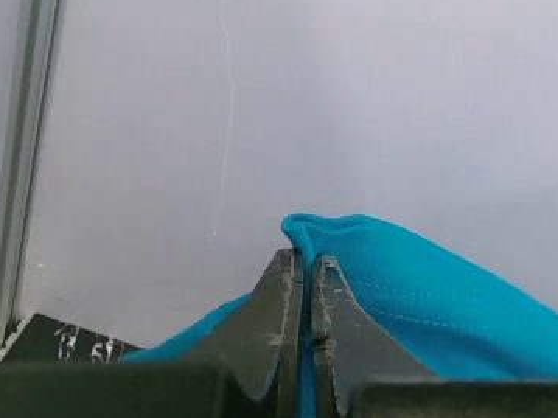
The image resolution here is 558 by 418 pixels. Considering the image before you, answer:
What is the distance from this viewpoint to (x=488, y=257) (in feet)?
2.342

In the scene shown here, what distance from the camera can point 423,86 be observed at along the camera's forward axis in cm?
61.8

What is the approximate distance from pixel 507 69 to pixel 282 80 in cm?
23.1

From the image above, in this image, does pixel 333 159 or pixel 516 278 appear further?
pixel 516 278

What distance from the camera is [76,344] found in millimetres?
842

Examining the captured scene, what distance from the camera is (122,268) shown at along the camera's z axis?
80.1cm

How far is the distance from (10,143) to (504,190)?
0.555m

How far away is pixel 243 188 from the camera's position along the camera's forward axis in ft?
2.331

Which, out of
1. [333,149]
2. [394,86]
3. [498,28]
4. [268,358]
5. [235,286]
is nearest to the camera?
[268,358]

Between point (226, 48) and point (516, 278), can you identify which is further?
point (516, 278)

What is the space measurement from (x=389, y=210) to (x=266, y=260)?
0.551 ft

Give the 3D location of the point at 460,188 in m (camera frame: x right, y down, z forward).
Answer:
(0.206, -0.023, 0.672)

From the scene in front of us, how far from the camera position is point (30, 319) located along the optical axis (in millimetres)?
852

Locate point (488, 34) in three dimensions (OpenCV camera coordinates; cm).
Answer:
(20.8, -17.3, 58.3)

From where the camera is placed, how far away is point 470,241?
0.705 meters

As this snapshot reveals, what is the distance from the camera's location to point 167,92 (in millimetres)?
662

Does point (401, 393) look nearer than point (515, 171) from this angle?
Yes

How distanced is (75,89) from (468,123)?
43.0cm

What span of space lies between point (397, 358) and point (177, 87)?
23.85 inches

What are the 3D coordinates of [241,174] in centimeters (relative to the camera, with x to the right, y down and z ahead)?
(-4.2, -4.0, 70.1)

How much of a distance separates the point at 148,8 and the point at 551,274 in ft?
1.804

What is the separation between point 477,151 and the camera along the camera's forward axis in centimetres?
64.6

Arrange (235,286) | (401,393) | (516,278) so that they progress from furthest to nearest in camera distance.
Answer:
(235,286) → (516,278) → (401,393)
